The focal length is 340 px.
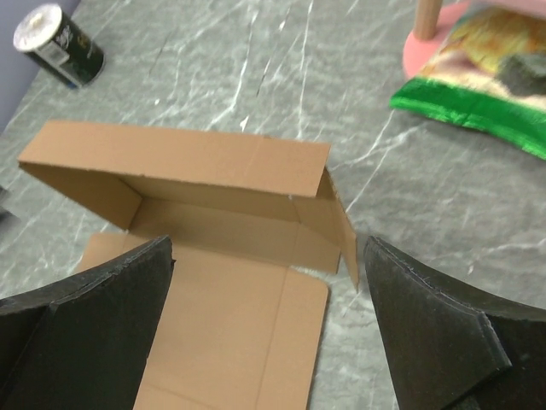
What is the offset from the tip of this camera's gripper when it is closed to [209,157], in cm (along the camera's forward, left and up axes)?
(14.3, 5.5, 5.8)

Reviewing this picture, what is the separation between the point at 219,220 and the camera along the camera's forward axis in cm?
47.4

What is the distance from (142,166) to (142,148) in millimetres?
23

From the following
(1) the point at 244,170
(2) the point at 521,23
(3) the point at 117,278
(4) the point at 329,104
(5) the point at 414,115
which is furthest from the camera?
(4) the point at 329,104

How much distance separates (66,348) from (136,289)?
0.118 ft

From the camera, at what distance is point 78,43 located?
0.59 metres

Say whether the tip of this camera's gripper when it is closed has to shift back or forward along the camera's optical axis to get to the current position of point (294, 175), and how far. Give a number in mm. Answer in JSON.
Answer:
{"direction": "forward", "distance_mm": 112}

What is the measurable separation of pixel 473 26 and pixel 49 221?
2.185 ft

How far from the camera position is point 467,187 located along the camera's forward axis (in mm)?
409

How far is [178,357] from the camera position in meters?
0.42

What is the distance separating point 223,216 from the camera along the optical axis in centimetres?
47.4

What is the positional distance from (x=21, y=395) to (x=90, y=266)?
49.2cm

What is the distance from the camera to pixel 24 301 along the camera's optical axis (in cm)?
7.7

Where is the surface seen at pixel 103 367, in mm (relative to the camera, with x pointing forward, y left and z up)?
(92, 49, -46)

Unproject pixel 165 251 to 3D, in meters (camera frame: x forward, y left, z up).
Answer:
(0.139, 0.047, -0.020)

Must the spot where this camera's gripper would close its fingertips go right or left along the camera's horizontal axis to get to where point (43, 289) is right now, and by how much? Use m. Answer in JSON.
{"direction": "left", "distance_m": 0.056}

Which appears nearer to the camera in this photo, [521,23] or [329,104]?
[521,23]

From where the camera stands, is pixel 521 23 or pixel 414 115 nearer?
pixel 521 23

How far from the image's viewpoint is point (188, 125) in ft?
1.79

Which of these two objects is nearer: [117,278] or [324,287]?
[117,278]

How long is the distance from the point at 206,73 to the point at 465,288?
57.3cm

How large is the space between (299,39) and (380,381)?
0.51 metres

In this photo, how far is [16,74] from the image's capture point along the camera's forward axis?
68.6 cm

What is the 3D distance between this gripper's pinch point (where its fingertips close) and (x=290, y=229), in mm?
297

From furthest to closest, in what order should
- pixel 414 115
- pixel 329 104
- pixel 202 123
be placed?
pixel 202 123, pixel 329 104, pixel 414 115

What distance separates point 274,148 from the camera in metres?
0.28

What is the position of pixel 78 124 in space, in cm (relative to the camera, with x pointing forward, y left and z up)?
(35.1, 21.2, 8.3)
